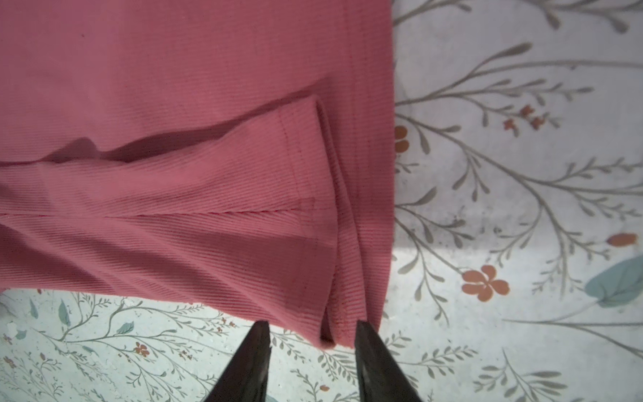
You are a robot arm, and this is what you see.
sensor-to-point at (319, 222) distance: 12 cm.
the point at (470, 349)/the point at (133, 44) farther from lens: The point at (470, 349).
est. distance the point at (321, 25) to the point at (319, 222): 8 cm.
measured distance the point at (466, 289) to the point at (282, 88): 12 cm.
which nearer the point at (346, 92) or the point at (466, 289): The point at (346, 92).
depth reading for the point at (282, 88): 10 cm.
